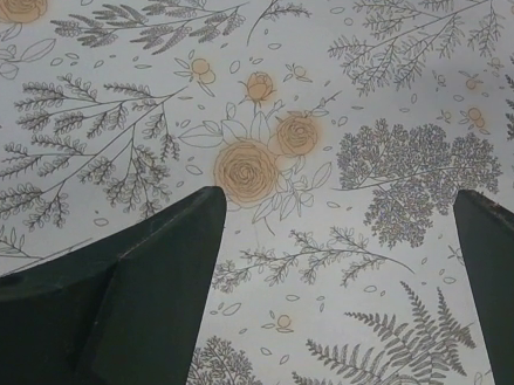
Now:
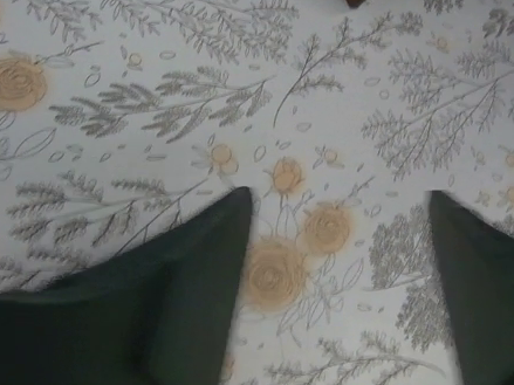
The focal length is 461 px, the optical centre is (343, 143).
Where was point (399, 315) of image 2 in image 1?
[367, 214]
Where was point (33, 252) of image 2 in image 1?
[37, 139]
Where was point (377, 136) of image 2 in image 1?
[343, 57]
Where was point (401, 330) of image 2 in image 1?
[368, 227]
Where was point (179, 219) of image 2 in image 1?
[164, 118]
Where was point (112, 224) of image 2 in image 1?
[105, 119]
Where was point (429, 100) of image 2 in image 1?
[391, 27]
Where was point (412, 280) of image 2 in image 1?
[378, 183]
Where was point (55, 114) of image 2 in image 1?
[55, 27]
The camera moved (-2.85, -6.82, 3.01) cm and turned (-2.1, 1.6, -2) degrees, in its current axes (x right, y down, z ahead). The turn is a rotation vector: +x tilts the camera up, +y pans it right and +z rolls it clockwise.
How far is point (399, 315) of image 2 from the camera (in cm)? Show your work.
In image 1: (367, 214)
Lens distortion: small
Without the rotation = (367, 214) rotated by (2.1, -1.6, 2) degrees = (352, 197)
Disparity in y = 197 - 315 = -118 px
Pixels from centre = 197 - 143 = 54 px
Depth = (focal length * move down - pixels from centre * move ahead) / disparity = (461 * (-6.82) - 54 * 3.01) / (-118) = (-3144.02 - 162.54) / (-118) = -3306.56 / (-118) = 28.0 cm
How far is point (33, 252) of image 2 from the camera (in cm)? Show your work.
In image 1: (37, 139)
Lens distortion: small
Without the rotation = (37, 139) rotated by (2.1, -1.6, 2) degrees = (18, 111)
Disparity in y = 111 - 252 = -141 px
Pixels from centre = 111 - 143 = -32 px
Depth = (focal length * move down - pixels from centre * move ahead) / disparity = (461 * (-6.82) - (-32) * 3.01) / (-141) = (-3144.02 - (-96.32)) / (-141) = -3047.7 / (-141) = 21.6 cm
